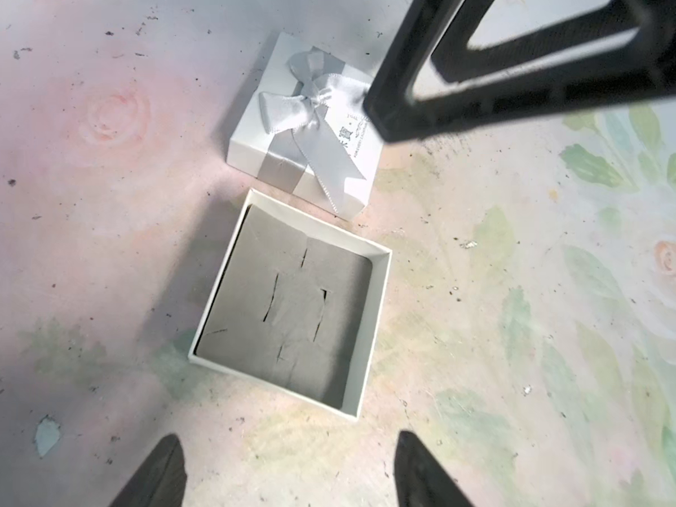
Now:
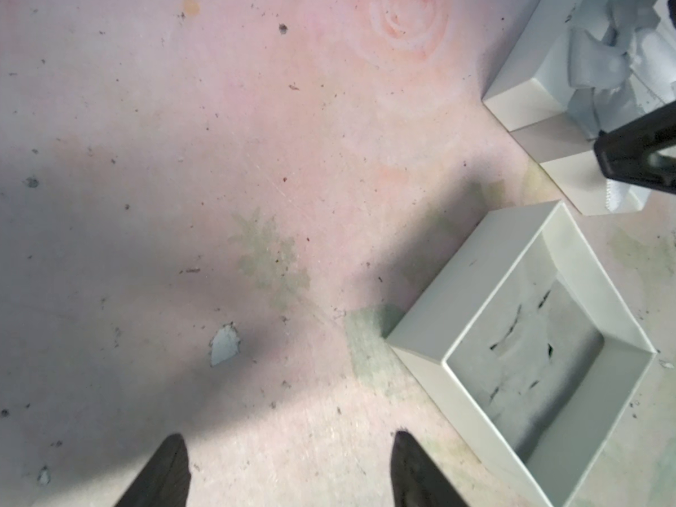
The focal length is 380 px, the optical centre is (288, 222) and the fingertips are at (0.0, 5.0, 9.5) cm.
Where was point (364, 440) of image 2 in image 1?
[206, 446]
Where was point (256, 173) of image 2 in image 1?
[27, 294]
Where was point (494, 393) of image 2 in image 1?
[280, 352]
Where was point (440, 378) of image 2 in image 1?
[216, 368]
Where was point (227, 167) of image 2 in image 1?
[0, 302]
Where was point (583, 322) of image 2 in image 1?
[347, 257]
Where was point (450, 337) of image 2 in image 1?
[199, 331]
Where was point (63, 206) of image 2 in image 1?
out of view
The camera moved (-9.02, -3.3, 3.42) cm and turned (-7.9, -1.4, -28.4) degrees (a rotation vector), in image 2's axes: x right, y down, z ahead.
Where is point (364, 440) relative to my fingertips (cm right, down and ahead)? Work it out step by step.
Same point in image 1: (206, 446)
Lens distortion: small
Without the rotation = (206, 446) rotated by (7.9, 1.4, 28.4) degrees = (142, 323)
Disparity in x = 142 - 364 = -222 px
Pixels from centre = 142 - 288 = -146 px
Depth = (focal length * move right - pixels from centre * move ahead) / disparity = (380 * (-9.02) - (-146) * 3.42) / (-222) = (-3427.6 - (-499.32)) / (-222) = -2928.28 / (-222) = 13.2 cm
Right of the camera: about 2.7 cm
Down from the camera: about 7.0 cm
Offset = (right, down, depth) - fingertips = (2.7, 7.0, 13.2) - (0.0, 5.0, 9.5) = (2.7, 2.0, 3.7) cm
If I closed now, would that point be between the fingertips? no
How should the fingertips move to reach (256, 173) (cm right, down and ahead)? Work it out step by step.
Same point in image 1: (27, 294)
Lens distortion: small
Without the rotation = (27, 294) rotated by (7.9, 1.4, 28.4) degrees = (48, 114)
Disparity in x = 48 - 256 = -208 px
Pixels from centre = 48 - 288 = -240 px
Depth = (focal length * move right - pixels from centre * move ahead) / disparity = (380 * (-9.02) - (-240) * 3.42) / (-208) = (-3427.6 - (-820.8)) / (-208) = -2606.8 / (-208) = 12.5 cm
Right of the camera = (x - centre x) * depth / focal length = (256 - 288) * 12.5 / 380 = -1.1 cm
Down from the camera = (y - centre y) * depth / focal length = (173 - 222) * 12.5 / 380 = -1.6 cm
Offset = (right, down, depth) - fingertips = (-1.1, -1.6, 12.5) - (0.0, 5.0, 9.5) = (-1.1, -6.6, 3.0) cm
If I closed now, would that point be between the fingertips? no
